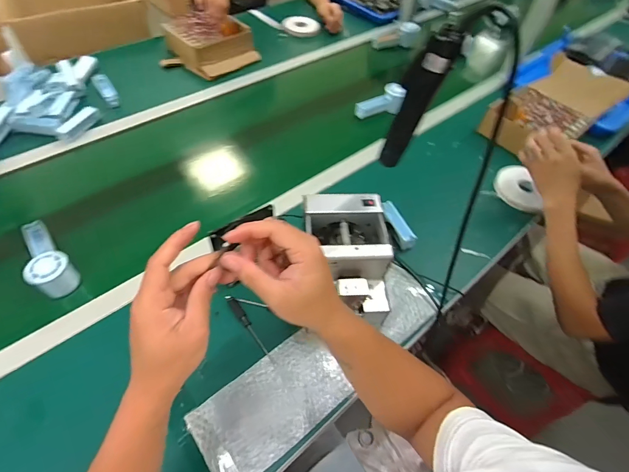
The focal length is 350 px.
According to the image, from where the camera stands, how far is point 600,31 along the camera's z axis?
3.777 feet

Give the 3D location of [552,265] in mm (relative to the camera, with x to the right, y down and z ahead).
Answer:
(472, 58, 702)

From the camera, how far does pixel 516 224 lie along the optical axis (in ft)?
2.692

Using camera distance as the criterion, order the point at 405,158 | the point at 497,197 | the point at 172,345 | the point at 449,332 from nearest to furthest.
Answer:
the point at 172,345 → the point at 497,197 → the point at 405,158 → the point at 449,332

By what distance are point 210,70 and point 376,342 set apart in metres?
0.937

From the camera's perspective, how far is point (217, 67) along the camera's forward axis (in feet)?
3.365

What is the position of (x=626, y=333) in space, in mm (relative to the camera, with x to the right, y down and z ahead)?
(650, 202, 738)

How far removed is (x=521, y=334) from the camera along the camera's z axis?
2.877 ft

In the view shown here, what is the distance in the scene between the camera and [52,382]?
0.502 metres

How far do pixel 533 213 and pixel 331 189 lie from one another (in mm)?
575

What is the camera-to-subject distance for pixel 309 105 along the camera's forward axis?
3.561ft

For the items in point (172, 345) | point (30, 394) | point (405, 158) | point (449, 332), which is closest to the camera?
point (172, 345)

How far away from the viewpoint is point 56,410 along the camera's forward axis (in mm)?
483

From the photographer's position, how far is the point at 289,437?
0.493m

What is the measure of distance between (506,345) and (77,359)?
1234 millimetres

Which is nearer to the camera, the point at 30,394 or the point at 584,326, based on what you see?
the point at 30,394

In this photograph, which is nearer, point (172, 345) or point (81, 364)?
point (172, 345)

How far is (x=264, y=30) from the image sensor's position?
1.188 meters

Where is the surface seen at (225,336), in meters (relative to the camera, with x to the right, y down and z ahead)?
(-0.144, 0.162, 0.572)

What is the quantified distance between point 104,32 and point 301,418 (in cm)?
124.1

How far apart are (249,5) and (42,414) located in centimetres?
154.3

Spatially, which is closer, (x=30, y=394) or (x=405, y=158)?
(x=30, y=394)

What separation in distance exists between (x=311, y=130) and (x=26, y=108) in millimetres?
723
